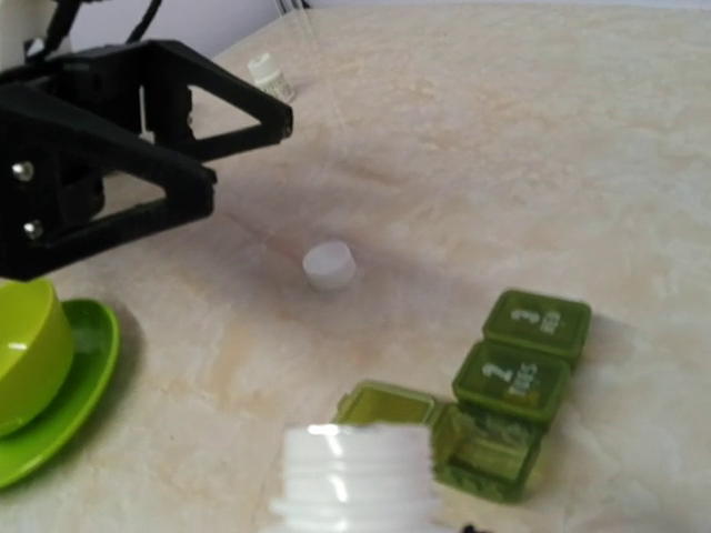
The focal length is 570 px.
> the depth at the white cap seen at column 329, row 263? [mm] Return JSON.
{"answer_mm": 316}
> how wide the white cap seen at column 329, row 263 is? [mm] Return JSON.
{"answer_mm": 27}
> camera to the white ribbed plastic bottle seen at column 353, row 480 distance pls
[mm] Return JSON.
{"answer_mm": 80}
